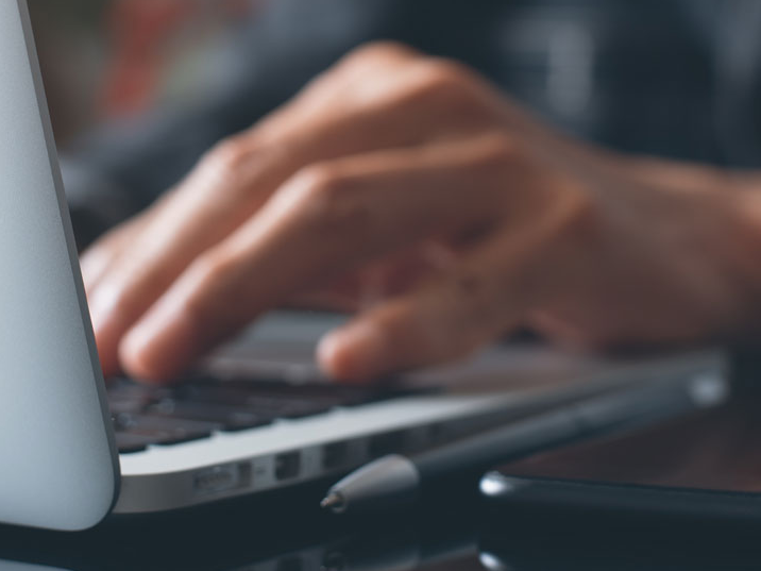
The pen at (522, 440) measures 0.8 cm across.
